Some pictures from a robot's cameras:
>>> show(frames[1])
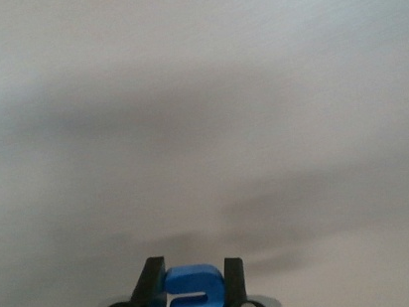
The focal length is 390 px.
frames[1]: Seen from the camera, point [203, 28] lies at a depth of 17.8cm.
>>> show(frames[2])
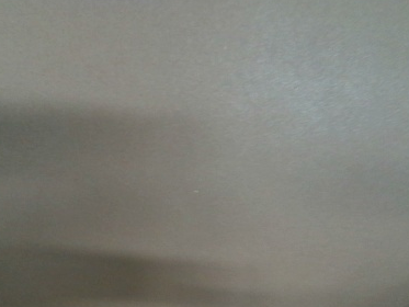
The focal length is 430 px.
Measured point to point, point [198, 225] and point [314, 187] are 6.7cm apart.
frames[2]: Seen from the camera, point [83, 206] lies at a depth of 22.8cm.
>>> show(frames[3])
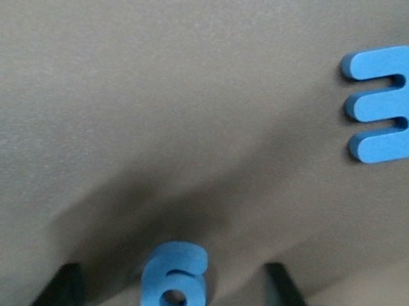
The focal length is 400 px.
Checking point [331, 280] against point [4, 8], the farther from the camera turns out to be point [331, 280].
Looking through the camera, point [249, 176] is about 14.1cm away.
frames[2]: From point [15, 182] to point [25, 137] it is 2.5cm.
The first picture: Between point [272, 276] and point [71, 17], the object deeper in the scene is point [272, 276].
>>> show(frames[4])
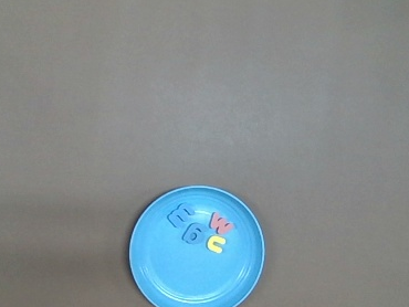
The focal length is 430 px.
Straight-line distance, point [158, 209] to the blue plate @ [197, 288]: 13.6cm.
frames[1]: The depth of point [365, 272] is 20.6cm.
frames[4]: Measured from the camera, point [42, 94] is 60.9cm away.
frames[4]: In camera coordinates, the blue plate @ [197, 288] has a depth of 63.1cm.
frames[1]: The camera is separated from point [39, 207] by 20.4cm.
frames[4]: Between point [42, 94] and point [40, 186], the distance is 13.3cm.
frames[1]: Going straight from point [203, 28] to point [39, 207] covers 12.5cm.
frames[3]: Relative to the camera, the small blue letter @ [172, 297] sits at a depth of 15.1cm.
